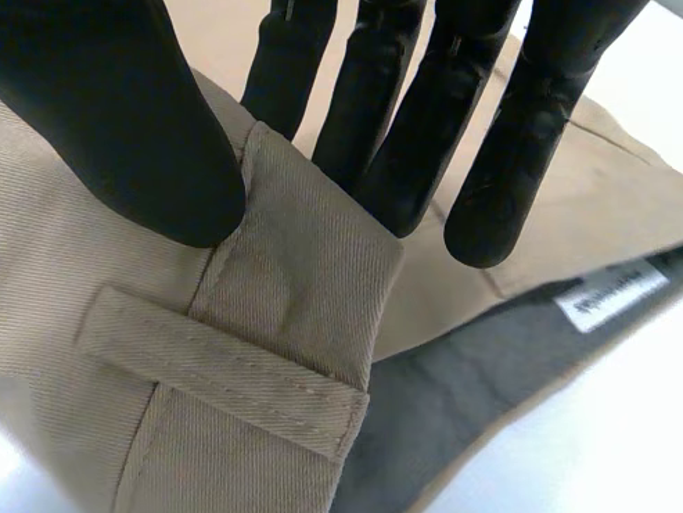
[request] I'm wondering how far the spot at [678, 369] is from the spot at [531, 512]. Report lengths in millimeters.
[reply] 107 mm
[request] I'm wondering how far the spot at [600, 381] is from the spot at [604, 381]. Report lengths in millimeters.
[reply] 2 mm
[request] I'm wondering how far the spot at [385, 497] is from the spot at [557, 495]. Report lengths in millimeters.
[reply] 58 mm
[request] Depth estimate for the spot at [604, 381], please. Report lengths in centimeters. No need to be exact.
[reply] 21 cm
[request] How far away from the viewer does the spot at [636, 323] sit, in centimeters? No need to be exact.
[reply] 23 cm
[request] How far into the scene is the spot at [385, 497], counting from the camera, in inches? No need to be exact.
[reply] 6 in
